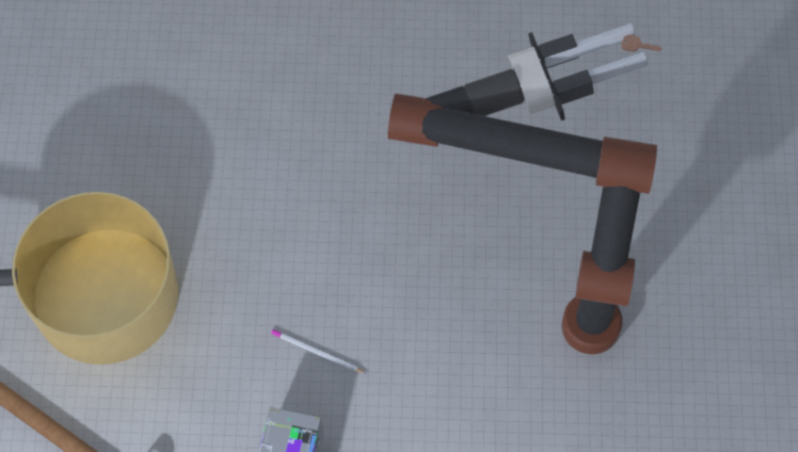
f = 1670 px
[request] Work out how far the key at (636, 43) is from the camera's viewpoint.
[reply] About 2.12 m.
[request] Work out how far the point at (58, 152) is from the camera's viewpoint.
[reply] About 2.31 m.
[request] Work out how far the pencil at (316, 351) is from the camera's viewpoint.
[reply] About 2.19 m.
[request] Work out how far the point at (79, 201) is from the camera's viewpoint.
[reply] About 2.17 m.
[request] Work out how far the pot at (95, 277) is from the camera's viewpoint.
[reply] About 2.23 m.
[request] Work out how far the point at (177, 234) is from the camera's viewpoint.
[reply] About 2.26 m.
